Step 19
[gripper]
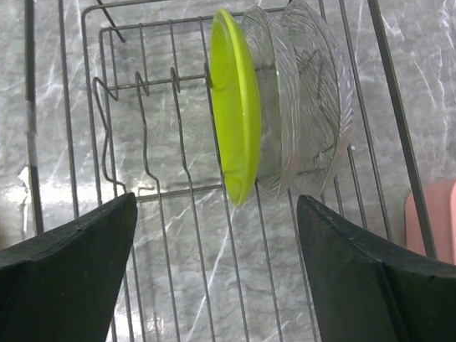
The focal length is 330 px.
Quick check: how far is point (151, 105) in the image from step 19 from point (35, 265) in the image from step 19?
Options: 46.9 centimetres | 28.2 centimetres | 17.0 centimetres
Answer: 28.2 centimetres
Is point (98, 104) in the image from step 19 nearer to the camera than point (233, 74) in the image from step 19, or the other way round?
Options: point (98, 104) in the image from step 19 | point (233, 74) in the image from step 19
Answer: point (233, 74) in the image from step 19
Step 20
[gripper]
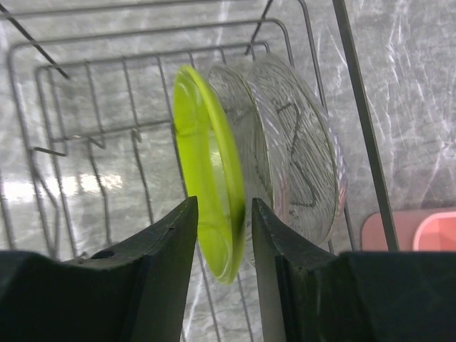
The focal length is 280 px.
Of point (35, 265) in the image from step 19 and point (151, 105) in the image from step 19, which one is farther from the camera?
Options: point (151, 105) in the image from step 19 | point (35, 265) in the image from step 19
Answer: point (151, 105) in the image from step 19
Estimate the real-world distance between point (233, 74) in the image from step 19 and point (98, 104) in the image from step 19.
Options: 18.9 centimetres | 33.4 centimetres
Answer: 18.9 centimetres
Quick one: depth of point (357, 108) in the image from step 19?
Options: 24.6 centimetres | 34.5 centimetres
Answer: 34.5 centimetres
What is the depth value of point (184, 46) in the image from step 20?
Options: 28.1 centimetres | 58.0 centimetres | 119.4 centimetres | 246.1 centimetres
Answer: 28.1 centimetres
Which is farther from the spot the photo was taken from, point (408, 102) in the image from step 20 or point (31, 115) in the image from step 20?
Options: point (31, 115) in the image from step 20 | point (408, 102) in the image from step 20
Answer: point (408, 102) in the image from step 20
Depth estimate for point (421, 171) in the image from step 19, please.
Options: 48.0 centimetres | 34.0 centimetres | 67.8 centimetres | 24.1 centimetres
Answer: 34.0 centimetres
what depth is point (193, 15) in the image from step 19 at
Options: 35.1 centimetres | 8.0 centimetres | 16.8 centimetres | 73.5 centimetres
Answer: 35.1 centimetres
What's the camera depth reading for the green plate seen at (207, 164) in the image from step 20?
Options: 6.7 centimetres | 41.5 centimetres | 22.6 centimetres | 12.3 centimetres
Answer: 22.6 centimetres
